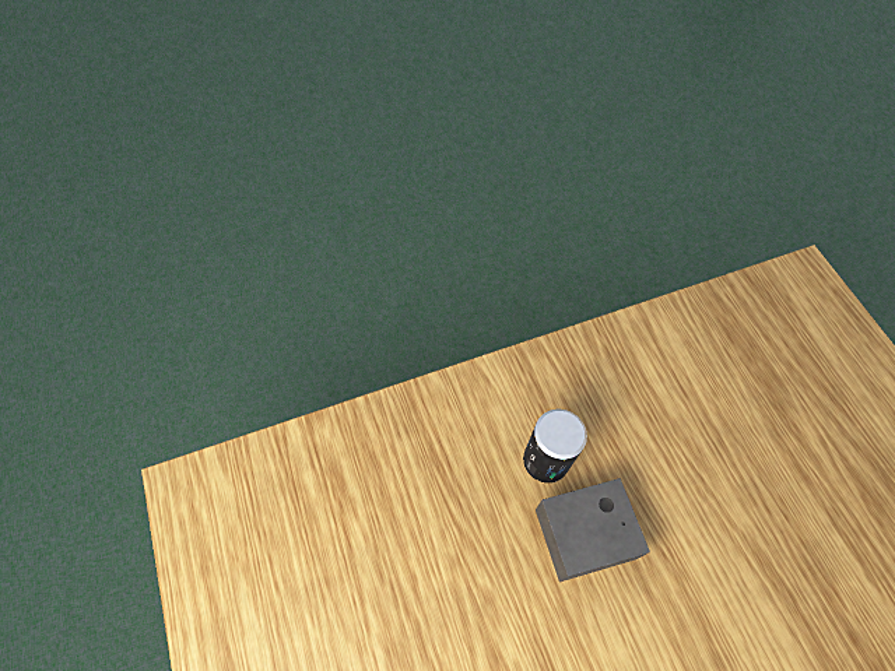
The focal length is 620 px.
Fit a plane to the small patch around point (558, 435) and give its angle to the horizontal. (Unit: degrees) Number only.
0
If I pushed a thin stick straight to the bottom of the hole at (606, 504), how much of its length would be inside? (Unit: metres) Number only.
0.01
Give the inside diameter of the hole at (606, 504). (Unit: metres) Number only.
0.02
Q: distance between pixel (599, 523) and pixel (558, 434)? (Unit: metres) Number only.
0.13
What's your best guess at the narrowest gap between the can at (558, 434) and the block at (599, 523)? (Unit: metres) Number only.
0.03
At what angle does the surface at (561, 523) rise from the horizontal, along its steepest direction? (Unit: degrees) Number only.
0
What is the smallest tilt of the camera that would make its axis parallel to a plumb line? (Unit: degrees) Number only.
28
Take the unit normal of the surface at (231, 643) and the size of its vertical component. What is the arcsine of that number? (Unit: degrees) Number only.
90
